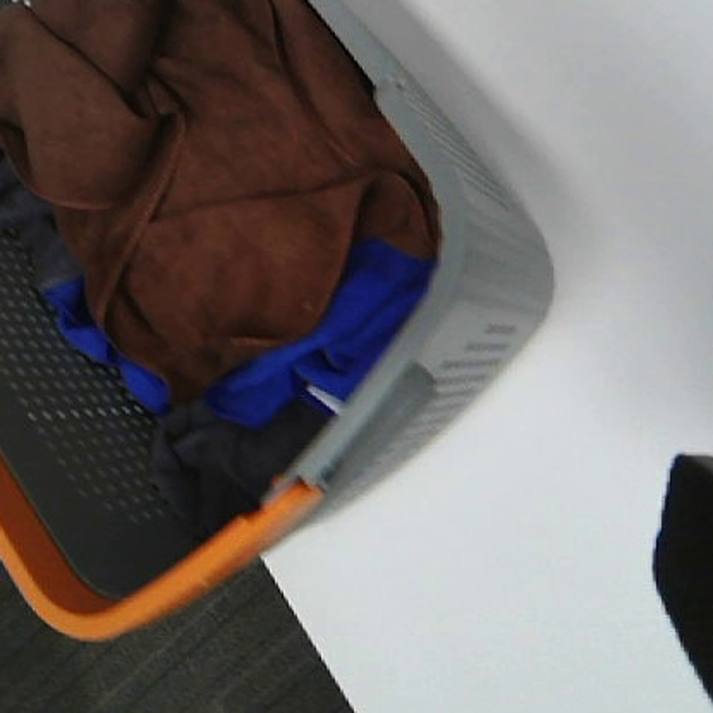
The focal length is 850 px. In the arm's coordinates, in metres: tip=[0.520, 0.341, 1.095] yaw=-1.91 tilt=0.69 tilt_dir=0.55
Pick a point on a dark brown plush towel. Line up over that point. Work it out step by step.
Dark brown plush towel: at (191, 146)
Where the gripper would land: (697, 397)
Gap right in the image ≈ -0.254 m
Gap up in the image ≈ 0.135 m
Image right, in the arm's axes = (cos(yaw), sin(yaw)) = (cos(-1.91), sin(-1.91)) = (-0.333, -0.943)
Image up, in the arm's axes = (-sin(yaw), cos(yaw)) = (0.943, -0.333)
Move = gap right × image right + gap up × image up = -0.254 × (-0.333, -0.943) + 0.135 × (0.943, -0.333) = (0.212, 0.195) m
New position = tip + move = (0.520, 0.341) + (0.212, 0.195) = (0.732, 0.536) m
Length of the move = √(0.212² + 0.195²) = 0.288 m
Lined up before moving (within 0.02 m)? 0.288 ≥ 0.02, so no
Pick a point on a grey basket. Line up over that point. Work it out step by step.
Grey basket: at (464, 301)
Where the gripper would land: (697, 397)
Gap right in the image ≈ -0.052 m
Gap up in the image ≈ 0.040 m
Image right, in the arm's axes = (cos(yaw), sin(yaw)) = (cos(-1.91), sin(-1.91)) = (-0.333, -0.943)
Image up, in the arm's axes = (-sin(yaw), cos(yaw)) = (0.943, -0.333)
Move = gap right × image right + gap up × image up = -0.052 × (-0.333, -0.943) + 0.040 × (0.943, -0.333) = (0.055, 0.036) m
New position = tip + move = (0.520, 0.341) + (0.055, 0.036) = (0.575, 0.377) m
Length of the move = √(0.055² + 0.036²) = 0.066 m
Lined up before moving (within 0.02 m)? 0.066 ≥ 0.02, so no
